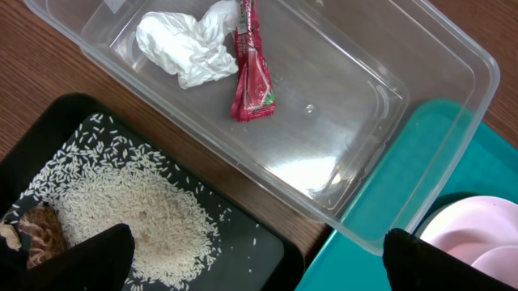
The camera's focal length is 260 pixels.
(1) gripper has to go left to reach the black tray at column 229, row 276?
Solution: yes
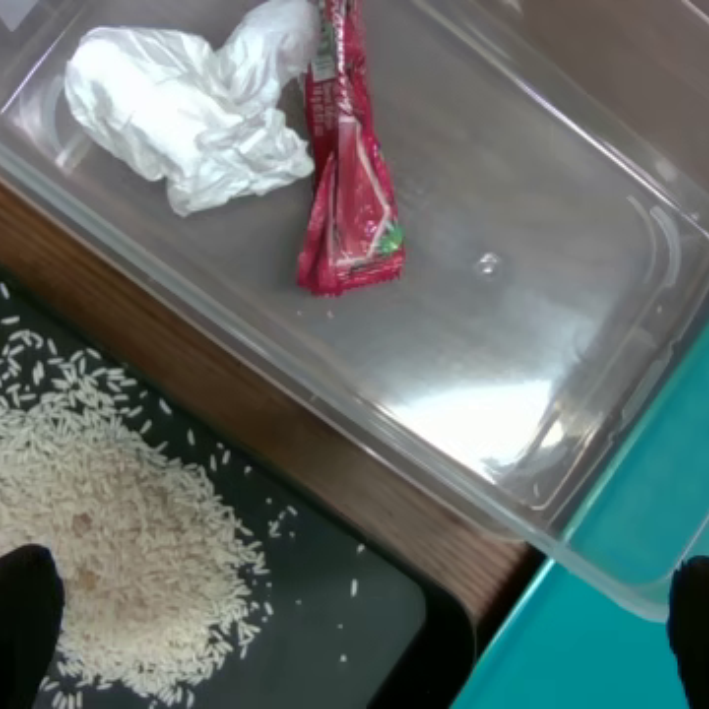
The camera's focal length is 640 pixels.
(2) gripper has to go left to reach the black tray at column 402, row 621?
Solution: no
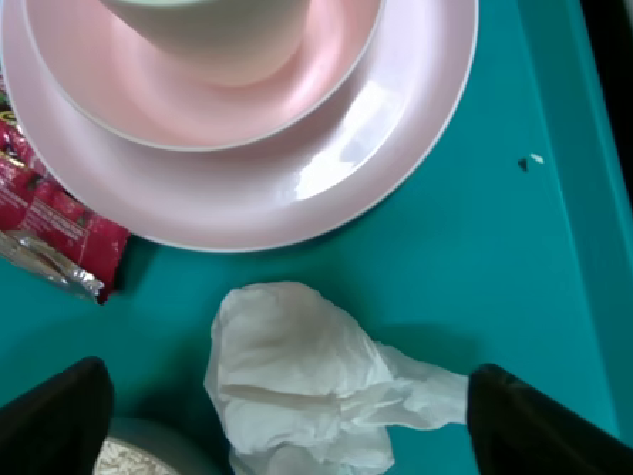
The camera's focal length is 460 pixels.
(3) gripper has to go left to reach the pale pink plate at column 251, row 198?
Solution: yes
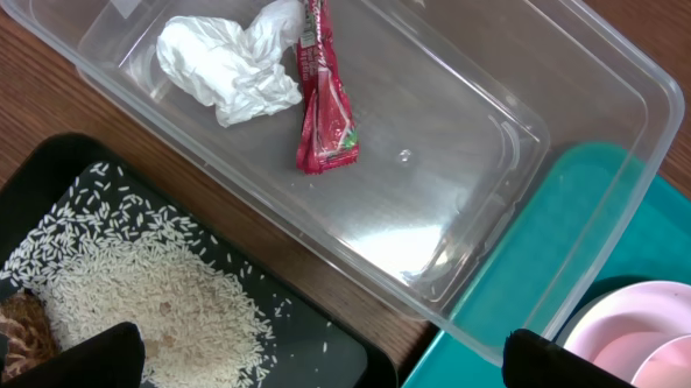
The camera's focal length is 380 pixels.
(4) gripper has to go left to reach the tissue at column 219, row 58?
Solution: yes
